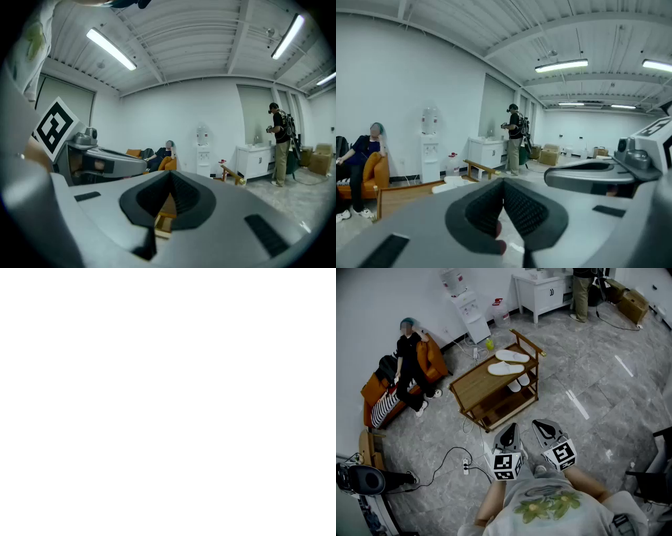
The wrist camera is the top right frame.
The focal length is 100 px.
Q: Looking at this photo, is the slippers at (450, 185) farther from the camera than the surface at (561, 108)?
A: no
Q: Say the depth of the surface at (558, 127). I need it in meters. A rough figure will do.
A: 5.19 meters
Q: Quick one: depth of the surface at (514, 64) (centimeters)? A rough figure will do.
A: 251 centimeters
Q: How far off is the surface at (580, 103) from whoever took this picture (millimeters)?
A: 3966 millimeters
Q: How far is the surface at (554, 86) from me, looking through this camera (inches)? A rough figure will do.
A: 136 inches
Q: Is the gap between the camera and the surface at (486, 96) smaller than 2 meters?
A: no
